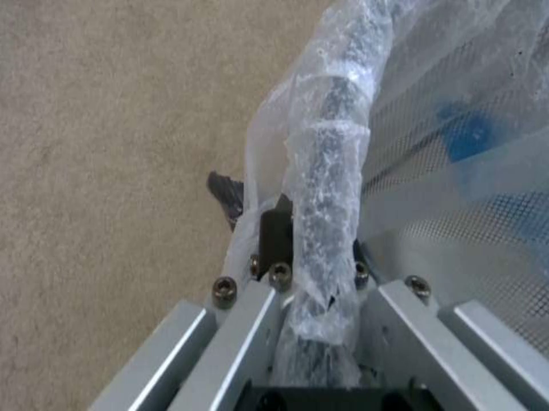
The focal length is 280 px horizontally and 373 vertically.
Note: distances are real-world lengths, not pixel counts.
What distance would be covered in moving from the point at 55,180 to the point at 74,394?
19.1cm

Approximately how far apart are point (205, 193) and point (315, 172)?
0.312 m

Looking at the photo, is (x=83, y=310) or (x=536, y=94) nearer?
(x=536, y=94)

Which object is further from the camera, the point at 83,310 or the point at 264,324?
the point at 83,310

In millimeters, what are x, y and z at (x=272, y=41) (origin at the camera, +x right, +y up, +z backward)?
(-5, 221, -490)

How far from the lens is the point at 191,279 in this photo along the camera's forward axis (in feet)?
1.119

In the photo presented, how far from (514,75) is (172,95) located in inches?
15.70

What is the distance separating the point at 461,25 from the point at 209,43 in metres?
0.401

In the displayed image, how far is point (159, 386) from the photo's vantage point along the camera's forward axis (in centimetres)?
6.5

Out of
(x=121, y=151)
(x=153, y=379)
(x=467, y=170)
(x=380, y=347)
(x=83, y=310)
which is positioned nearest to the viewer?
(x=153, y=379)

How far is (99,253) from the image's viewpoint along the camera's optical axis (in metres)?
0.327

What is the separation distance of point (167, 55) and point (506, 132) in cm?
44.0

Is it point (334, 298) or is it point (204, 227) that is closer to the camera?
point (334, 298)

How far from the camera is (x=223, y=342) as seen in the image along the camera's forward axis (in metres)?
0.072

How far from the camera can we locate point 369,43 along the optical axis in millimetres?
103

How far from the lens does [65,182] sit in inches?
13.53

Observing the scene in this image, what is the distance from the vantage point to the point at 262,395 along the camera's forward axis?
63 millimetres

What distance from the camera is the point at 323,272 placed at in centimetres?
9.2

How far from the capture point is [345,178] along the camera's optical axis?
9.3cm

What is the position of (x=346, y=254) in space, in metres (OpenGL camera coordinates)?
(0.024, -0.012, -0.094)

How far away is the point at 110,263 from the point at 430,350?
1.143 ft

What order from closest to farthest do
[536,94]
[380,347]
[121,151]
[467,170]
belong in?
[380,347], [536,94], [467,170], [121,151]

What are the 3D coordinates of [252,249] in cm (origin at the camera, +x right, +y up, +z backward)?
(-1.0, -1.4, -12.6)
